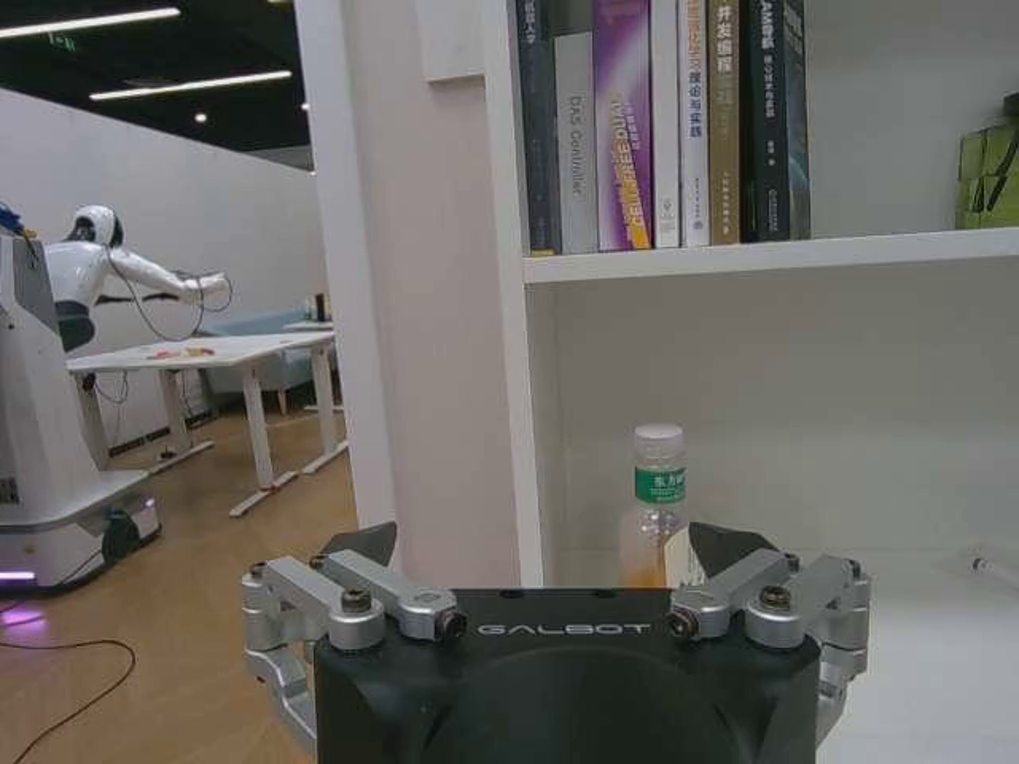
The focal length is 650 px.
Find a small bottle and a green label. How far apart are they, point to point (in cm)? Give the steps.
Small bottle: at (653, 521), depth ≈ 50.9 cm
Green label: at (656, 486), depth ≈ 50.5 cm
Difference in the image plane ≈ 2.8 cm
Depth difference = 50.9 - 50.5 = 0.4 cm
Distance = √(difference in the image plane² + depth difference²) = √(2.8² + 0.4²) = 2.8 cm
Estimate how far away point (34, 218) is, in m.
3.37
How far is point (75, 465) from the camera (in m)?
2.30
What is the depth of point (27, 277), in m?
2.10
